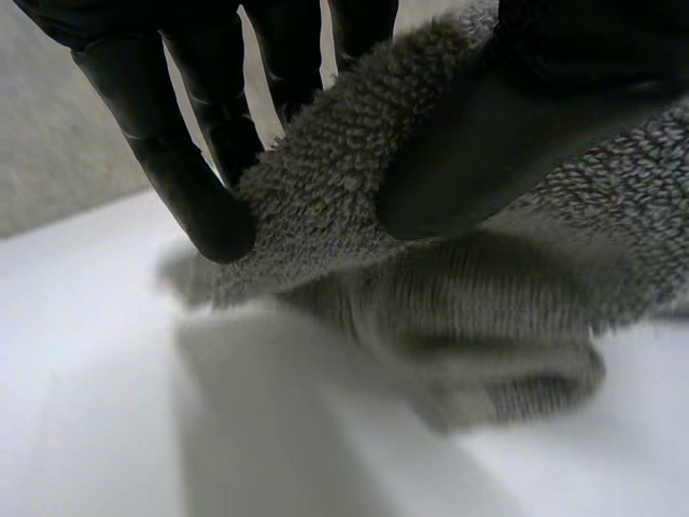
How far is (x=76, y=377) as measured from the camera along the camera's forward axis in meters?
0.331

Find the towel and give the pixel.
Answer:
(335, 195)

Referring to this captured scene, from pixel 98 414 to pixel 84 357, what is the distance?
66 millimetres

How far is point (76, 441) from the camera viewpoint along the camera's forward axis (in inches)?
11.27

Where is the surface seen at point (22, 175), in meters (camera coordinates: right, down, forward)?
(-0.395, -0.106, 0.512)

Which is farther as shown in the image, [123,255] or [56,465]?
[123,255]

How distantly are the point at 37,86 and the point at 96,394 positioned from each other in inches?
15.30

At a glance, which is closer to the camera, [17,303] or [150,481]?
[150,481]

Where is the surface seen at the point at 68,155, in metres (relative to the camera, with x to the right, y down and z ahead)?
(-0.348, -0.134, 0.526)

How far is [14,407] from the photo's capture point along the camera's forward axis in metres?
0.312

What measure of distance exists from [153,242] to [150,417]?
0.228 meters

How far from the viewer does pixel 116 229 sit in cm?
49.8

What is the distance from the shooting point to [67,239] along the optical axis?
0.497 meters

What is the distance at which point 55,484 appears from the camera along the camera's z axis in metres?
0.262

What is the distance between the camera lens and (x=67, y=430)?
294 mm

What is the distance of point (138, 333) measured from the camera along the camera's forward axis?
361 millimetres

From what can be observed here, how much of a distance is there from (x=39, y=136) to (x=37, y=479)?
1.361 feet

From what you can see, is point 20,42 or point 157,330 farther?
point 20,42
